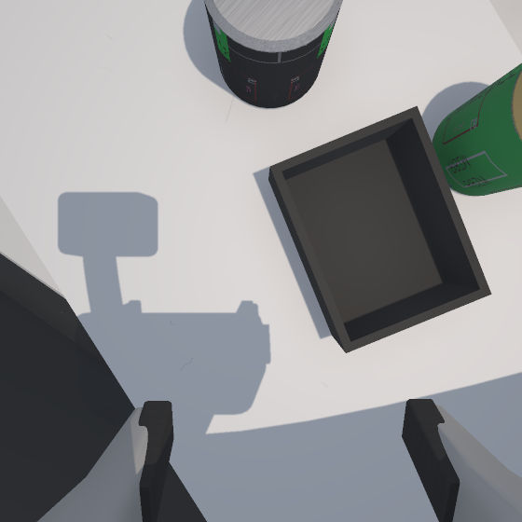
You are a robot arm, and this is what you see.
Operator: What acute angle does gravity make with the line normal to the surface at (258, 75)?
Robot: roughly 90°
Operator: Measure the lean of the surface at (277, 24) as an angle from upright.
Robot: roughly 90°
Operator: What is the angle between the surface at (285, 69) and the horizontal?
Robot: roughly 90°
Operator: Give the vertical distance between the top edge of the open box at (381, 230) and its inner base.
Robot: roughly 2.2 inches
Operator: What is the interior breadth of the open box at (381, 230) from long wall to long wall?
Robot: roughly 3.4 inches
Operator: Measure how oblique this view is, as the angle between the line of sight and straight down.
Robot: roughly 2°
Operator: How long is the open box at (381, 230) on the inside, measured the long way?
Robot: roughly 4.4 inches
